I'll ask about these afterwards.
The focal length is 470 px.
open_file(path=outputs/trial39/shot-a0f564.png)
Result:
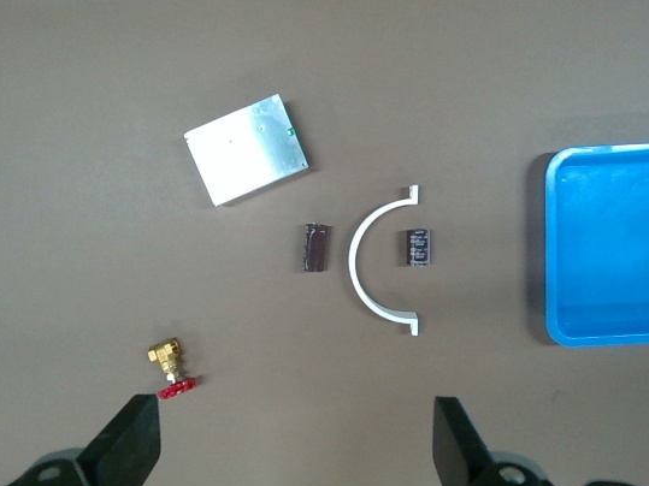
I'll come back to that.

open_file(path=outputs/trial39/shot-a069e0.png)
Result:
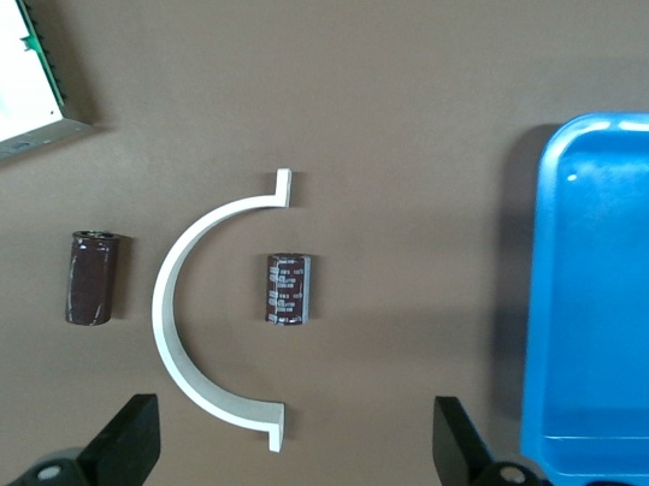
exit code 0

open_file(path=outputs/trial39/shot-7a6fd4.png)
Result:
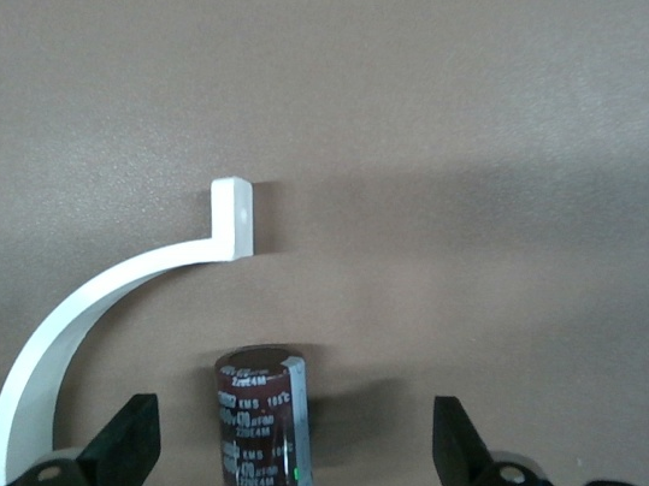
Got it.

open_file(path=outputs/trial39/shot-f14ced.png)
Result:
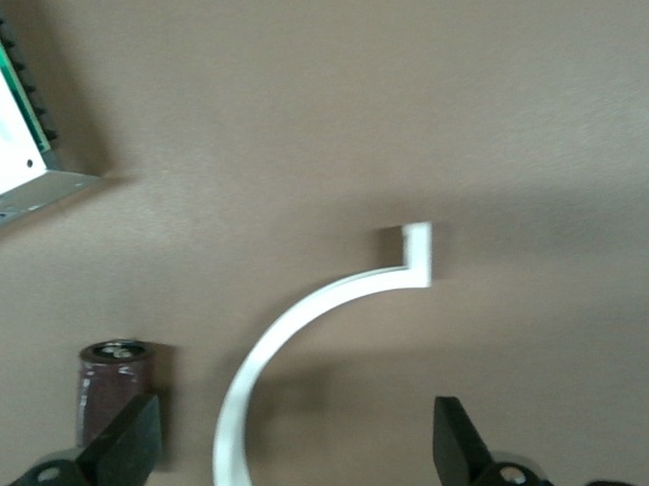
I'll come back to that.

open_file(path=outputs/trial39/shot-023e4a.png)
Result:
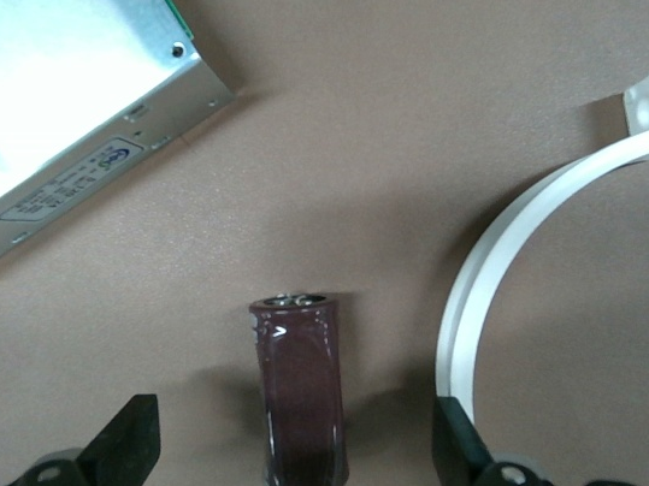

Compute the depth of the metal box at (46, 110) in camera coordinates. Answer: 135 mm from the camera.
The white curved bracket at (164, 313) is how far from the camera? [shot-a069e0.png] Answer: Roughly 320 mm.
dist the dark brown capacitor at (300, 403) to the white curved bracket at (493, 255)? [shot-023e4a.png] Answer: I'd say 76 mm.
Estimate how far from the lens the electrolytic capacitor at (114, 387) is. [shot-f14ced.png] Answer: Somewhere near 191 mm.
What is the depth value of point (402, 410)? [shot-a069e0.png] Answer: It's roughly 351 mm from the lens.
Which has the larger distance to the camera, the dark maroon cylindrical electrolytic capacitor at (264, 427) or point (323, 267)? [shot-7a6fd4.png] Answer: Point (323, 267) is further away.
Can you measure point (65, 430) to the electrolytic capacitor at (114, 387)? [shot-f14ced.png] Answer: They're about 53 mm apart.
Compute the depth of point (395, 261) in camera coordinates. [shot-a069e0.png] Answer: Roughly 338 mm.
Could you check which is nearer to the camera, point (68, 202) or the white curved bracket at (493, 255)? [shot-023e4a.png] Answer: I'd say the white curved bracket at (493, 255).
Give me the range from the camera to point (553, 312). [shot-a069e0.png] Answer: 341 mm, roughly.
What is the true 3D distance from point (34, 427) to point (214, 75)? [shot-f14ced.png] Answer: Roughly 184 mm.
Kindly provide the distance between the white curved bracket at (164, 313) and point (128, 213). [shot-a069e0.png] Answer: That's roughly 76 mm.
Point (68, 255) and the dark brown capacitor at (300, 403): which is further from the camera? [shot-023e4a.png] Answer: I'd go with point (68, 255).
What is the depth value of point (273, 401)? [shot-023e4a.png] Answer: 147 mm.
